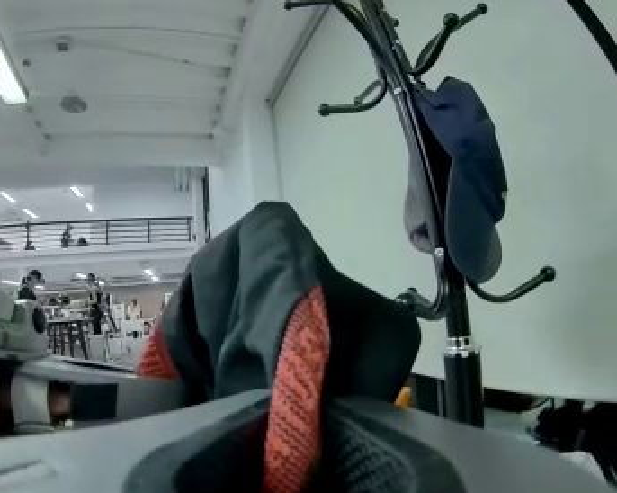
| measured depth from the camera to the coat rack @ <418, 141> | 35.0 cm |
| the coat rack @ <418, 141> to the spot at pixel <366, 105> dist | 11.7 cm |
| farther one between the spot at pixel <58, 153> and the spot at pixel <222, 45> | the spot at pixel <58, 153> |
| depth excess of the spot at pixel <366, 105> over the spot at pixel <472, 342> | 10.4 cm |
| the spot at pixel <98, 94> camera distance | 178.5 cm |
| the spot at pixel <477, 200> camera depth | 26.9 cm |
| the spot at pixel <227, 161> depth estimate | 255.0 cm |
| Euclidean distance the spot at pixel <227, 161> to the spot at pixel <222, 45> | 107.0 cm |
